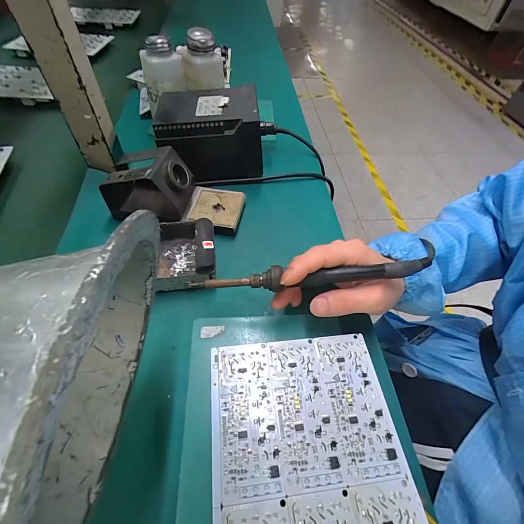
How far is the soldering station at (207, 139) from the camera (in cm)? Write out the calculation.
Opposite edges: (154, 133), (260, 133)
True span ≈ 15.9 cm
Span in pixels = 260 - 154 = 106 px
Focal length ≈ 280 px
Depth = focal length × true span / span in pixels = 280 × 15.9 / 106 = 42.0 cm
